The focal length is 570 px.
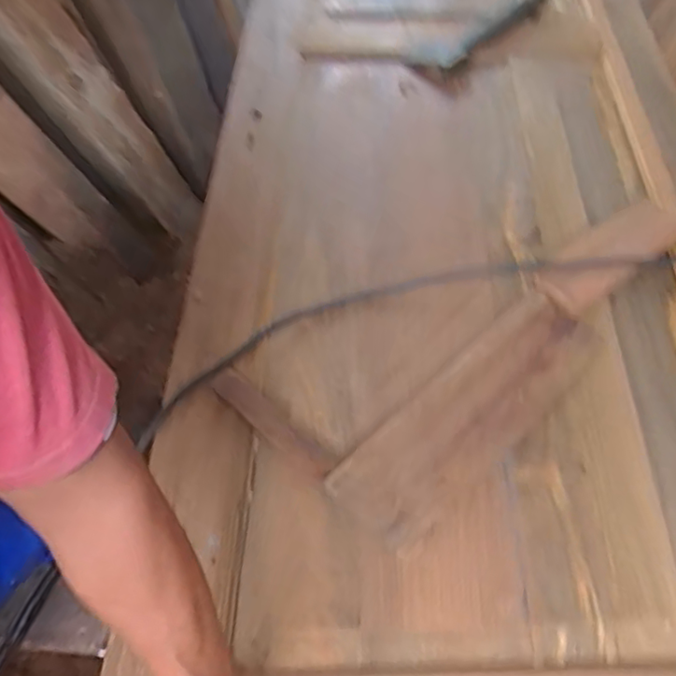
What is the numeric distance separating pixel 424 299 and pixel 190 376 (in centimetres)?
30.8

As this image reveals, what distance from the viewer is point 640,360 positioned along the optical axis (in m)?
0.679

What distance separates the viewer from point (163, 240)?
1266mm

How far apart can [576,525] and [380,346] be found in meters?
0.310

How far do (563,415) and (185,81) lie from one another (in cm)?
104.6

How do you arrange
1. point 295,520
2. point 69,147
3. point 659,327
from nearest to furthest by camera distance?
point 295,520
point 659,327
point 69,147

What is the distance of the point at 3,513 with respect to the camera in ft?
1.728

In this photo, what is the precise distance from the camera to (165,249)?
1.269 meters

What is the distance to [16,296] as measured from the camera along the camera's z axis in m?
0.280

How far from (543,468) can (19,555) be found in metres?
0.537

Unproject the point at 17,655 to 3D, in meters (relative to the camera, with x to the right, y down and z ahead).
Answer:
(-0.493, 0.501, 0.905)

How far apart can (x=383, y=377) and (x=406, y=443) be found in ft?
0.320

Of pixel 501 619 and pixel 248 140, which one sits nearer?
pixel 501 619

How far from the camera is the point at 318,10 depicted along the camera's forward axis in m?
1.213

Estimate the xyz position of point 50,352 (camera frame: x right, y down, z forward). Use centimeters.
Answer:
(-13.7, 1.0, 30.0)

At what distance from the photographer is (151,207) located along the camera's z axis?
124.9 cm

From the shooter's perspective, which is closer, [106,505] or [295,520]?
[106,505]

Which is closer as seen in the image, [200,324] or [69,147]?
[200,324]

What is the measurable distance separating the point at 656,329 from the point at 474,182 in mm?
342

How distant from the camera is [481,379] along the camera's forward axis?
0.675m

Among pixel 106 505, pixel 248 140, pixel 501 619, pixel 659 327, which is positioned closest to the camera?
pixel 106 505

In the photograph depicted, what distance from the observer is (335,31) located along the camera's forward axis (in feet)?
3.956

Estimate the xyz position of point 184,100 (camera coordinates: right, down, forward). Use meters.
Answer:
(-0.301, -0.473, 1.297)
